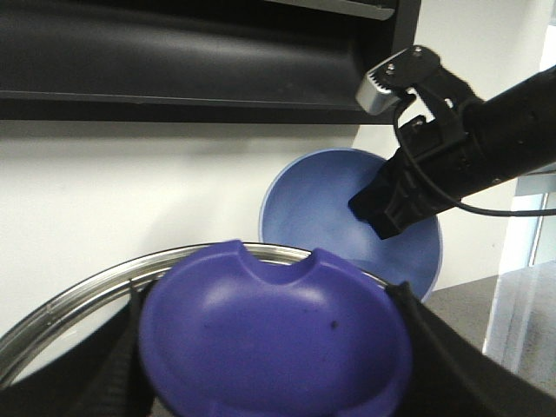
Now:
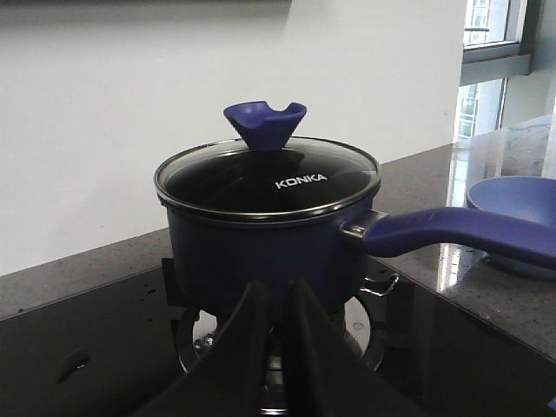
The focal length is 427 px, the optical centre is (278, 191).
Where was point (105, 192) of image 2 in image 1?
hidden
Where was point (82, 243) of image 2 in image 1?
hidden
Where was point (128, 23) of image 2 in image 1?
[201, 157]
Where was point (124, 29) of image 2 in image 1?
[197, 161]
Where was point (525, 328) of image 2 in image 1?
out of view
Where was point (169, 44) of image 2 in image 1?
[236, 176]
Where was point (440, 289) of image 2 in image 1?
out of view
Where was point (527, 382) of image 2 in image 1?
out of view
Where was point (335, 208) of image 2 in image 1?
out of view
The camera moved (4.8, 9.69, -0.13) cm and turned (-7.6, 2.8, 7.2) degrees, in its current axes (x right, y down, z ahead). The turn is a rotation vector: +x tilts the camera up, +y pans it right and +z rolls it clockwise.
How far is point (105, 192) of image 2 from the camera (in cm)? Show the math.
Same point in image 1: hidden, so can't triangulate
Depth by eye ≈ 52.8 cm
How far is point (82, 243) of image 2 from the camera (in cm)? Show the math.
Same point in image 1: hidden, so can't triangulate
Depth by eye ≈ 53.2 cm
